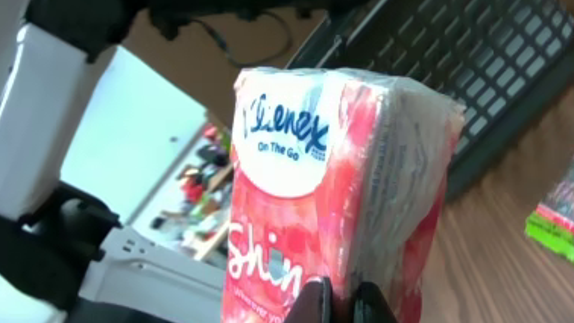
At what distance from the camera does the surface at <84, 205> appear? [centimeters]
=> about 51.7 cm
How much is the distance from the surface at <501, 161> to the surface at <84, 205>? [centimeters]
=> about 51.1 cm
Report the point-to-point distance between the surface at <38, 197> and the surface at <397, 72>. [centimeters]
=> about 40.6 cm
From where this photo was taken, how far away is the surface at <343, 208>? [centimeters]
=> about 8.8 cm
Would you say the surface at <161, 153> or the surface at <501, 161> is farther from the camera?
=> the surface at <161, 153>
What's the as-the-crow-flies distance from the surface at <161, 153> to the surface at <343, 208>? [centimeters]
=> about 258.1 cm
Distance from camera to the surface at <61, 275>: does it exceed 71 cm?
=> nope
